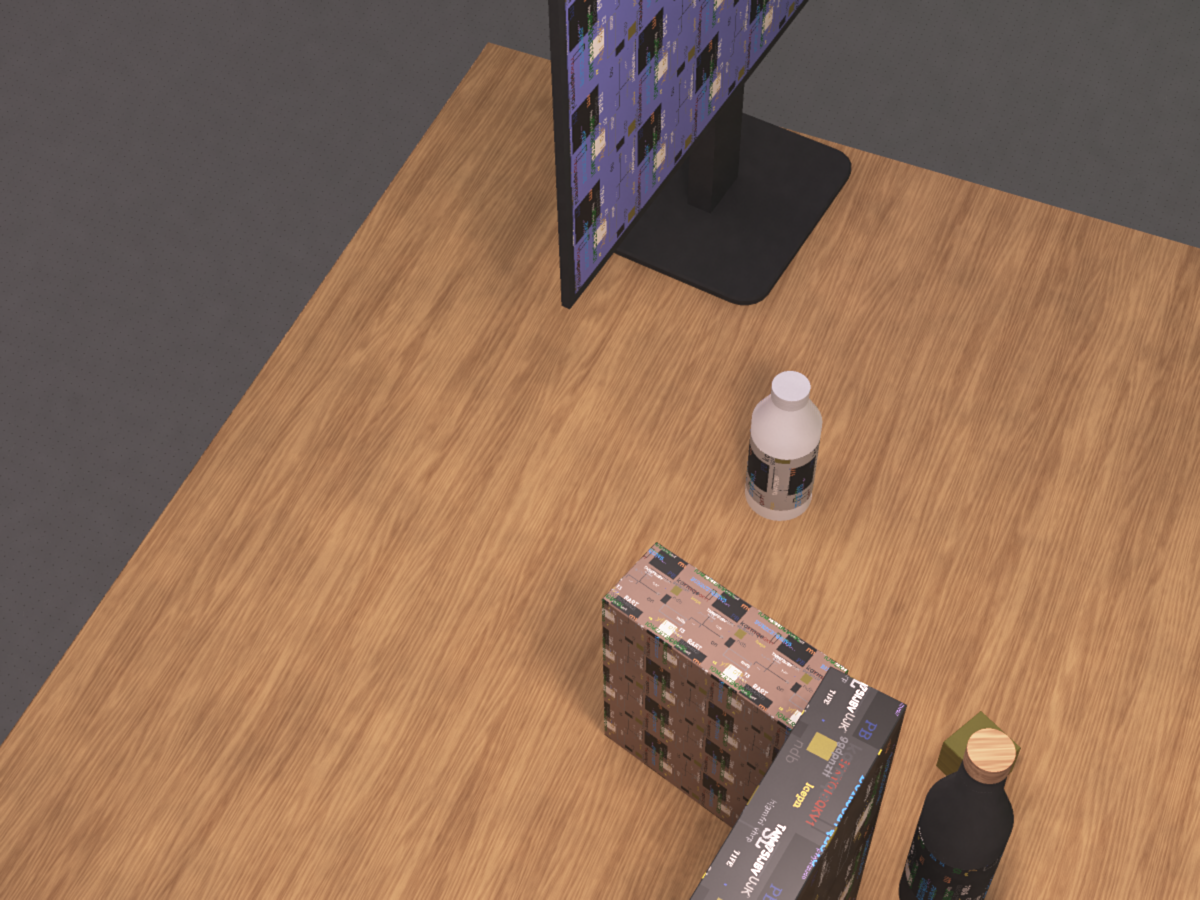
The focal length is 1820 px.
The range from the camera to the monitor @ (650, 122) is 5 feet.
The bottle @ (783, 449) and the box @ (701, 681) differ in depth, and the closer of them is the box.
Of the spot at pixel (662, 202) and the spot at pixel (1163, 692), the camera is closer to the spot at pixel (1163, 692).
From the lens, the spot at pixel (174, 117) is about 10 feet away.
Checking the spot at pixel (841, 653) against the spot at pixel (768, 215), the farther from the camera turns out to be the spot at pixel (768, 215).
